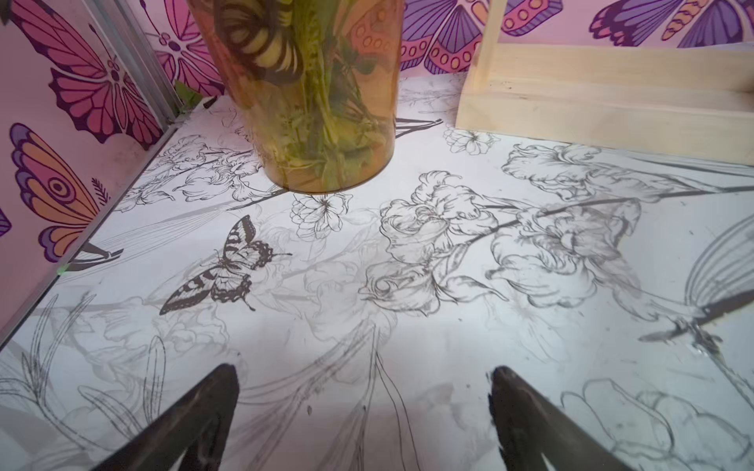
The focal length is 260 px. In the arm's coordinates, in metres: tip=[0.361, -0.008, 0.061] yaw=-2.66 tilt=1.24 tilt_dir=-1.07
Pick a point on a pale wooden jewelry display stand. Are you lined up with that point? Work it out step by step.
Pale wooden jewelry display stand: pixel (553, 108)
Going straight down, the gripper lands at: (372, 414)
Offset right in the image ~ 0.178 m
Offset up in the image ~ 0.217 m
Image right, in the arm's axes = (cos(yaw), sin(yaw)) = (cos(-2.66), sin(-2.66)) = (-0.886, -0.463)
Image up, in the arm's axes = (-sin(yaw), cos(yaw)) = (0.463, -0.886)
Move = offset right * image right + offset up * image up = 0.178 * (-0.886, -0.463) + 0.217 * (0.463, -0.886) = (-0.057, -0.275) m
New position = tip + move = (0.361, -0.008) + (-0.057, -0.275) = (0.304, -0.283) m
Distance to move = sqrt((-0.057)**2 + (-0.275)**2) = 0.281 m
Lined up (within 0.02 m)? 0.281 >= 0.02, so no
